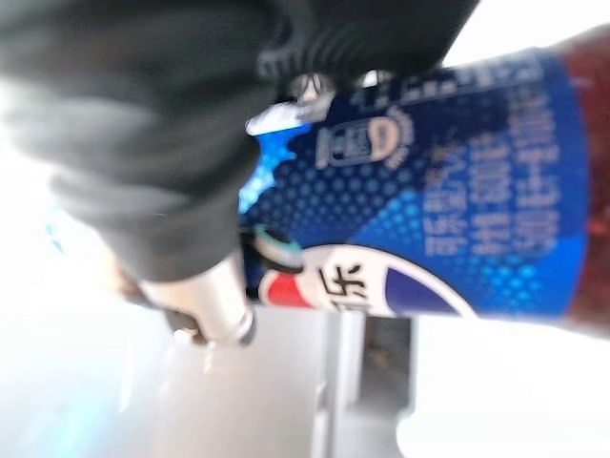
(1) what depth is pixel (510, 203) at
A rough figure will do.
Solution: 68 mm
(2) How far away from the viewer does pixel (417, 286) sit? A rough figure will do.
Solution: 70 mm
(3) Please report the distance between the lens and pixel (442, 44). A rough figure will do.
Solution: 67 mm
